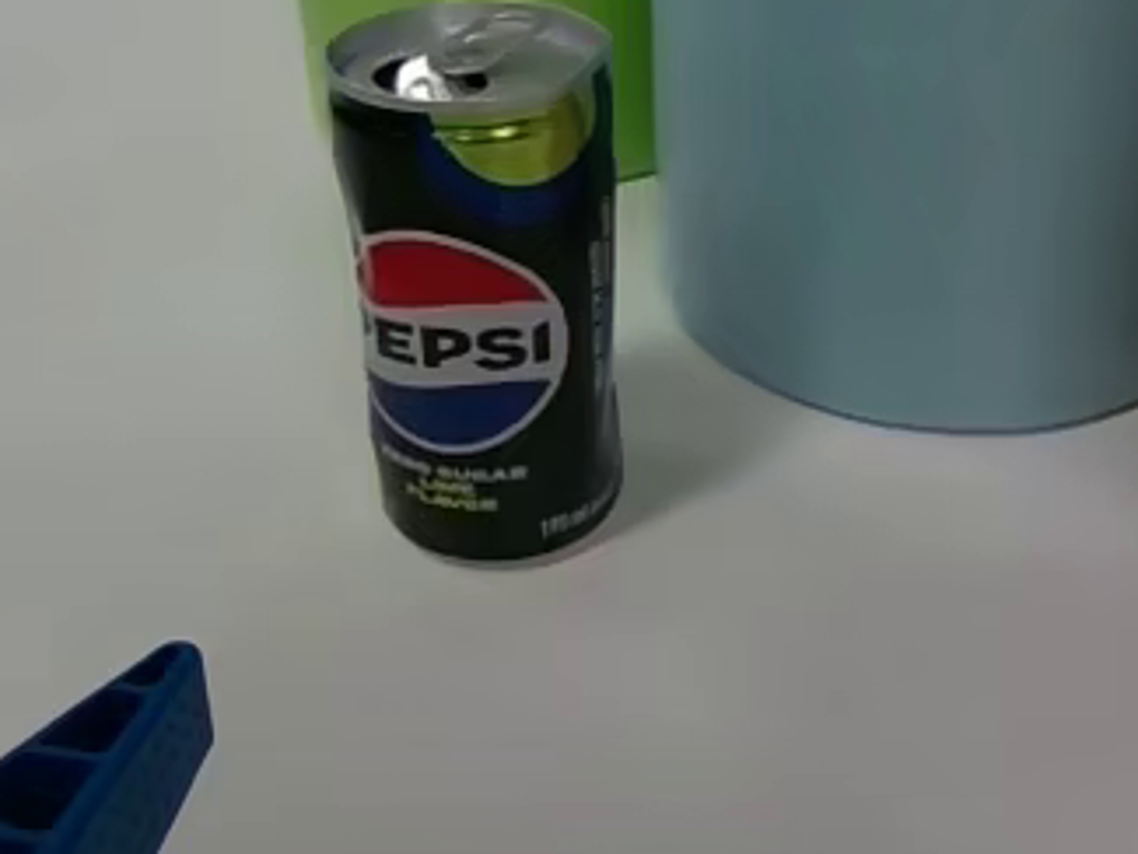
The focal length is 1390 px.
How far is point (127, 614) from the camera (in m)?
0.269
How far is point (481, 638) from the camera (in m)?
0.265
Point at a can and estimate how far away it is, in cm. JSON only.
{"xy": [477, 180], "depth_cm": 23.7}
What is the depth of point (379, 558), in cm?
28.3
